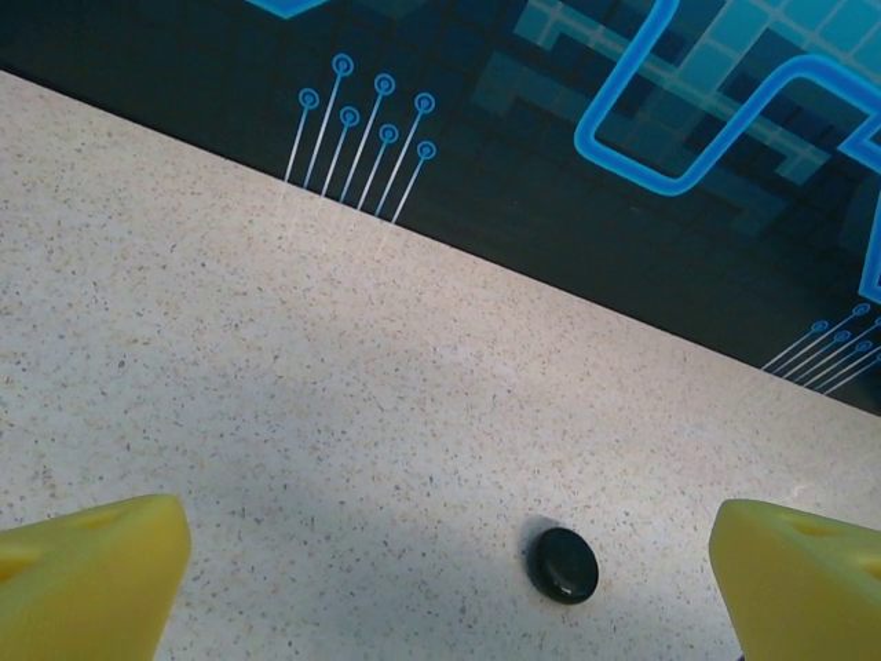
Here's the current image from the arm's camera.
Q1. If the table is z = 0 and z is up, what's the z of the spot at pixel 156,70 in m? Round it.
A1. approx. 0.05 metres

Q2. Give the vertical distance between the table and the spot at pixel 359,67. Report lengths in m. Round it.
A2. approx. 0.13 metres

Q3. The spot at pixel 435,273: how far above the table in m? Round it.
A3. approx. 0.00 metres

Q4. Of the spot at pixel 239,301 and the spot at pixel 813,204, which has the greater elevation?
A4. the spot at pixel 813,204

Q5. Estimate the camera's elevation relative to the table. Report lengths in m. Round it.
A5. approx. 0.31 metres

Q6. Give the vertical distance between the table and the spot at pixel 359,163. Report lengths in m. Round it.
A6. approx. 0.05 metres

